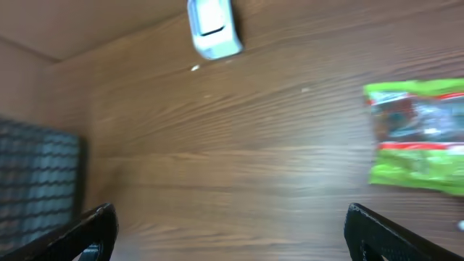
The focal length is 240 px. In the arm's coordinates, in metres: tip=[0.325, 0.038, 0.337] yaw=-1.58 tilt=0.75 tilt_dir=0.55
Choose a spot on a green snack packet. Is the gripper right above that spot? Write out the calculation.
Green snack packet: pixel (417, 138)
Where the gripper would land: (320, 183)
Offset right in the image ≈ 0.131 m
Offset up in the image ≈ 0.064 m
Image right, in the arm's axes = (cos(yaw), sin(yaw)) = (cos(-1.58), sin(-1.58)) = (-0.009, -1.000)
Image up, in the arm's axes = (-sin(yaw), cos(yaw)) = (1.000, -0.009)
Move = offset right × image right + offset up × image up = 0.131 × (-0.009, -1.000) + 0.064 × (1.000, -0.009) = (0.063, -0.132) m
New position = tip + move = (0.325, 0.038) + (0.063, -0.132) = (0.388, -0.094) m
Distance to move = √(0.063² + (-0.132)²) = 0.146 m
Lined up (within 0.02 m)? 0.146 ≥ 0.02, so no
